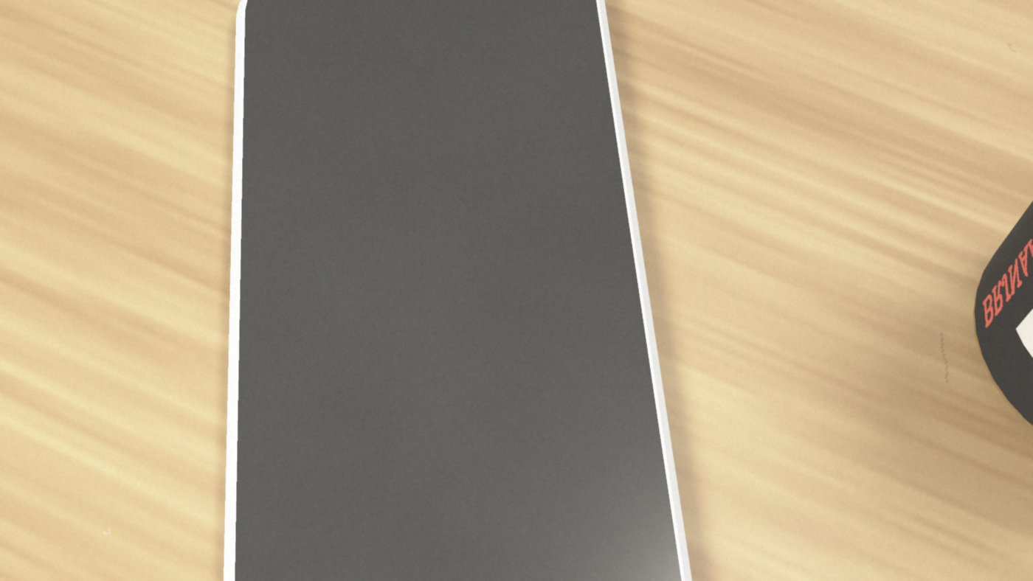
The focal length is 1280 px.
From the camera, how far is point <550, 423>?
22.2 cm

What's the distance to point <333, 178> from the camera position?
24.4 cm

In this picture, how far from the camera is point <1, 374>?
23.2 cm

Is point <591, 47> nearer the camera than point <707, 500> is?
nope

